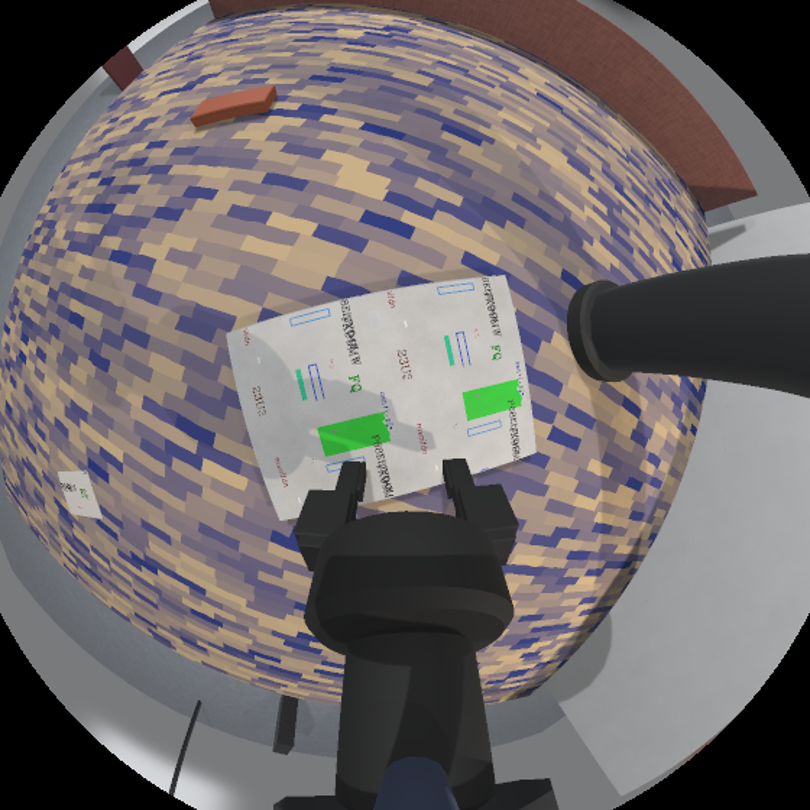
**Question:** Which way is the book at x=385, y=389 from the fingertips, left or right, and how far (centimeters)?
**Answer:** Left: 1.1 centimeters.

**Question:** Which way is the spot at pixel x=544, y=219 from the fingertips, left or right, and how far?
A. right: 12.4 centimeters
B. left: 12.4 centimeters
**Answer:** A. right: 12.4 centimeters

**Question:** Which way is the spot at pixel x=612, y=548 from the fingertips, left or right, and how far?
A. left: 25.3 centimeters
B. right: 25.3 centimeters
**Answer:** B. right: 25.3 centimeters

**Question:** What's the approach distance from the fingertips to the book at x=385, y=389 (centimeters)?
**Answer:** 2.4 centimeters.

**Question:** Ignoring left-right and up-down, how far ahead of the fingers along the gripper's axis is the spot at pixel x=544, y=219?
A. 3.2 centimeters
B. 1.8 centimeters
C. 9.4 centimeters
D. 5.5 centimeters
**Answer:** C. 9.4 centimeters

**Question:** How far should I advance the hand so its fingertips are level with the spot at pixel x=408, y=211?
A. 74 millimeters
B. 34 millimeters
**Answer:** A. 74 millimeters

